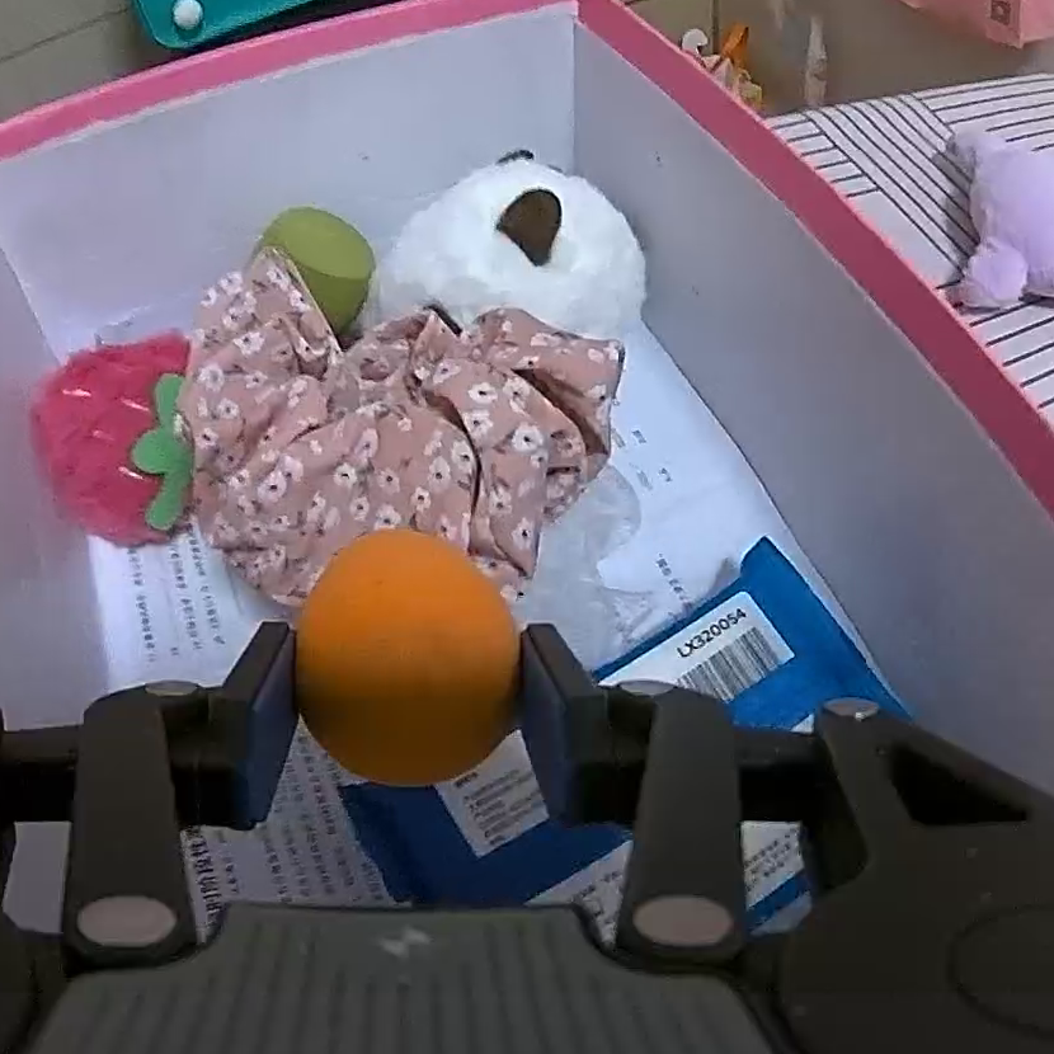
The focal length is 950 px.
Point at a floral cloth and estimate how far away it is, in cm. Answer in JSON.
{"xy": [462, 436], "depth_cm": 19.3}
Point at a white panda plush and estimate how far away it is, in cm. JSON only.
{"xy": [526, 235], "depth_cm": 25.3}
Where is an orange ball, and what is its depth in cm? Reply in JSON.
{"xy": [405, 641], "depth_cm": 14.0}
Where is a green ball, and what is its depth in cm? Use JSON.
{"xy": [335, 263], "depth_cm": 28.7}
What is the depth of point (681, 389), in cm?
29.7
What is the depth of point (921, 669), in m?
0.207
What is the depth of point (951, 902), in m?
0.054
